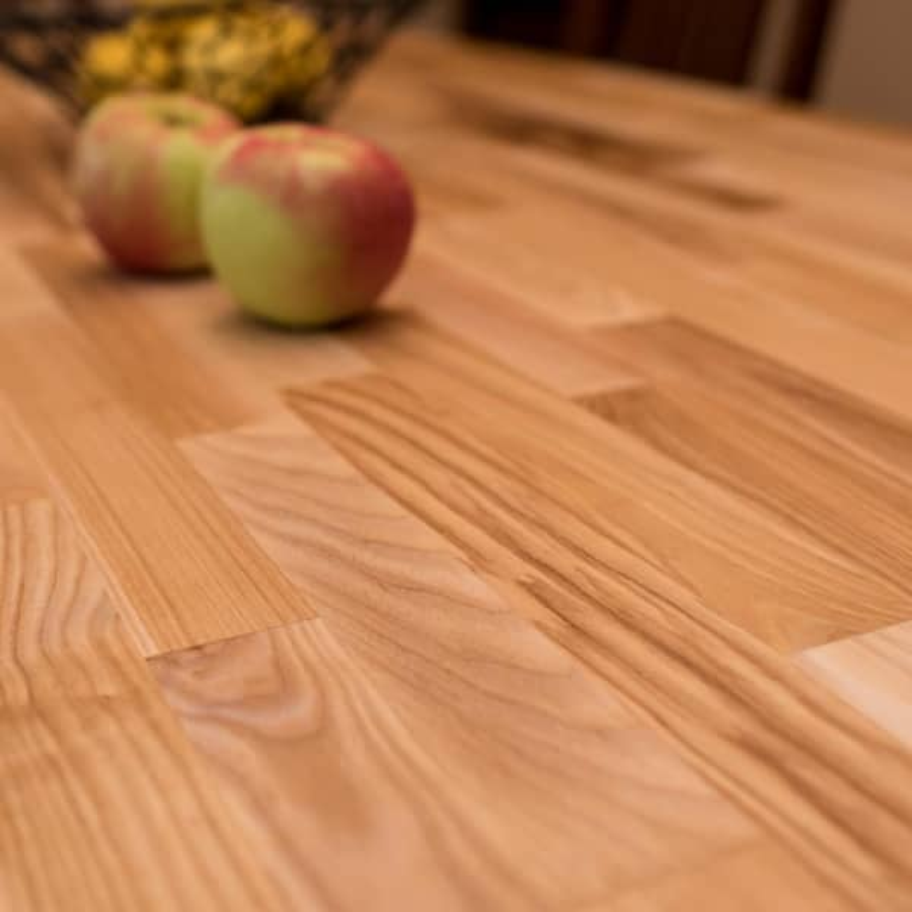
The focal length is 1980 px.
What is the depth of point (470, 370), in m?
0.68
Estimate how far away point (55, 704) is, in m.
0.51
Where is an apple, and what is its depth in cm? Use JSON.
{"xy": [304, 222], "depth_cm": 70.5}
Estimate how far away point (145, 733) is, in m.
0.51
